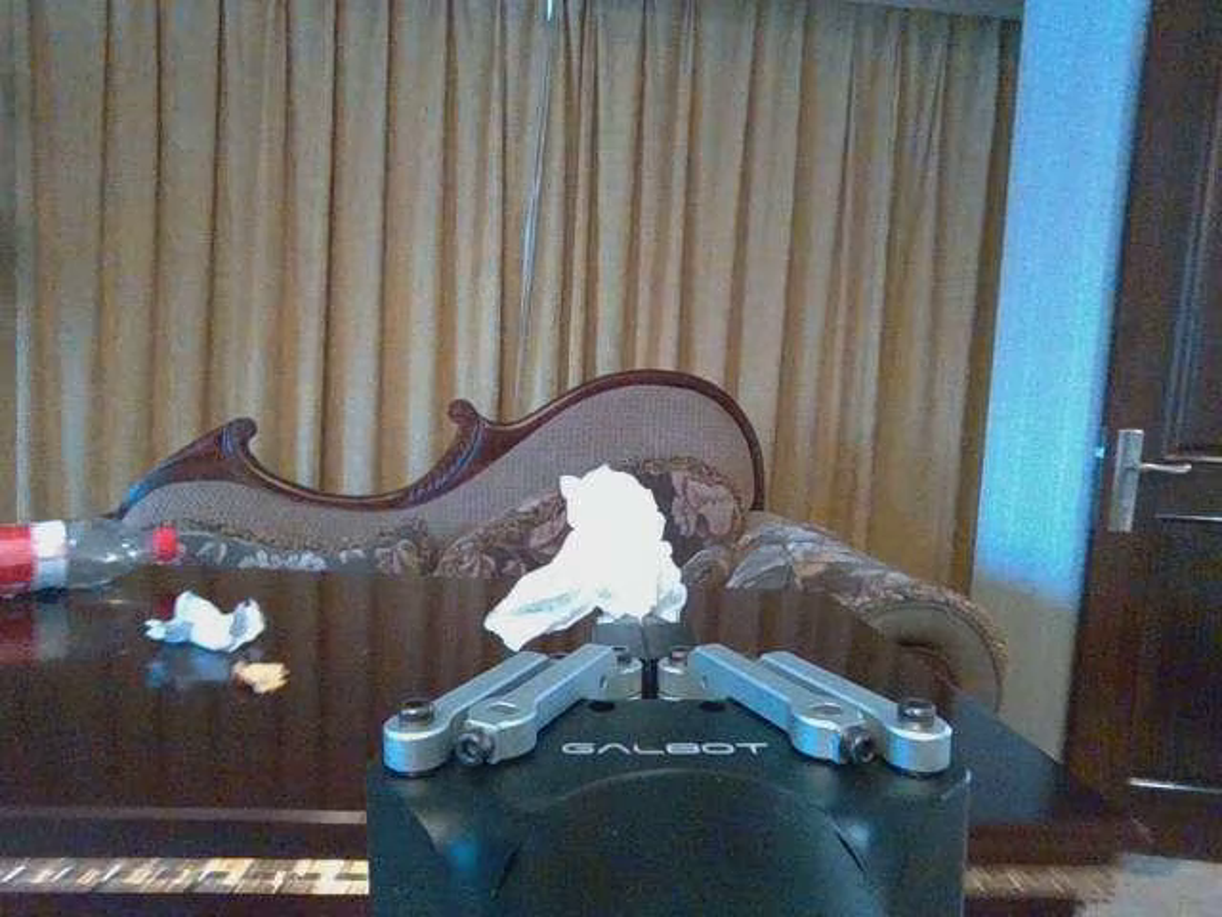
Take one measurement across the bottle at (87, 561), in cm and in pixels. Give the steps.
Real span ~ 5.9 cm
Endpoints: (84, 521), (90, 585)
Span in pixels = sqrt((90 - 84)**2 + (585 - 521)**2) = 64 px
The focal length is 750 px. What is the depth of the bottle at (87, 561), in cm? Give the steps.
Distance from the camera = focal length * real span / span in pixels = 750 * 5.9 / 64 = 69.1 cm
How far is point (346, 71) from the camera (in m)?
2.335
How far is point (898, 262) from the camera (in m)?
2.588
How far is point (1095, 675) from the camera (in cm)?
175.2
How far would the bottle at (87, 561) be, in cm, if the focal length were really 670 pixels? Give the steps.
Distance from the camera = focal length * real span / span in pixels = 670 * 5.9 / 64 = 61.8 cm
